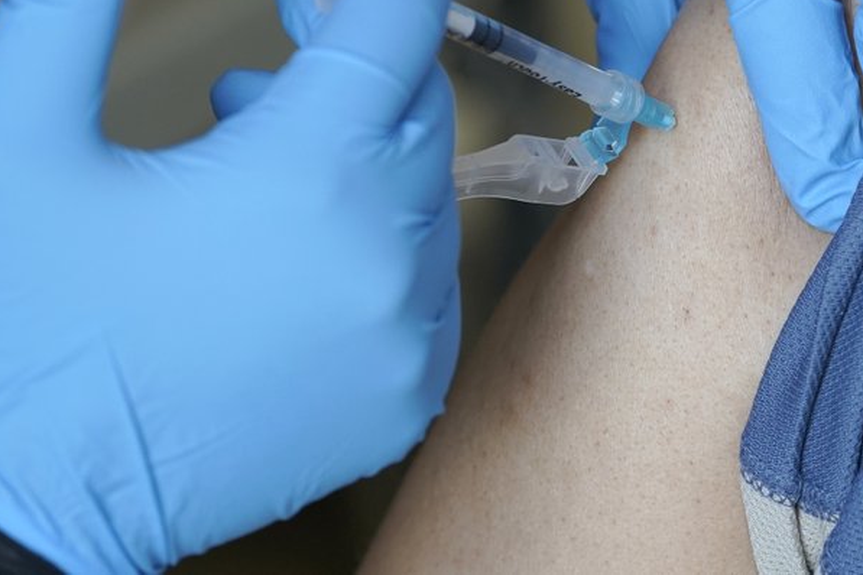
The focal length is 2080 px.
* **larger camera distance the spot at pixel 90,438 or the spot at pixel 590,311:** The spot at pixel 590,311.
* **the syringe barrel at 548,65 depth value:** 42.1 cm.
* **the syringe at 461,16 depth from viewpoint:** 41.6 cm.
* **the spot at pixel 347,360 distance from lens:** 38.7 cm.
